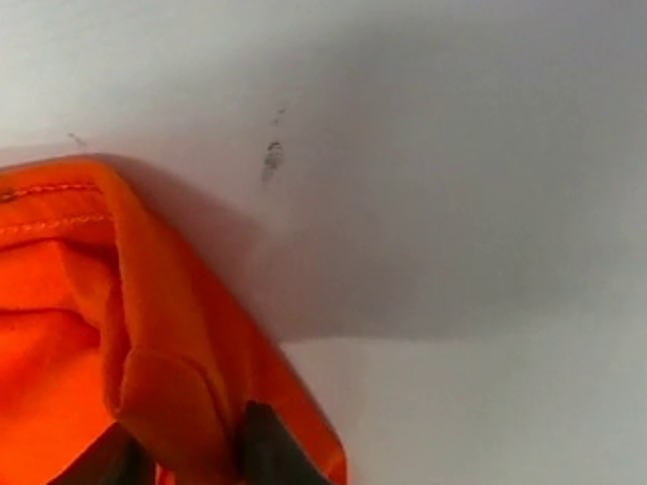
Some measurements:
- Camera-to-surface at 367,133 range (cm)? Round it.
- 13 centimetres
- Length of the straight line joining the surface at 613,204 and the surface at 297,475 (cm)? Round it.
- 6 centimetres
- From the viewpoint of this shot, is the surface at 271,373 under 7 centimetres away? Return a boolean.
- false
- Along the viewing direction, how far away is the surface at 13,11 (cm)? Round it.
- 14 centimetres
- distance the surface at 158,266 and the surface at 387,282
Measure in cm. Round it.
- 4 centimetres
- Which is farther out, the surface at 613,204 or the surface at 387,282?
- the surface at 387,282
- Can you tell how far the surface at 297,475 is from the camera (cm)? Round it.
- 10 centimetres
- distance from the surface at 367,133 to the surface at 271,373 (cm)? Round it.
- 6 centimetres
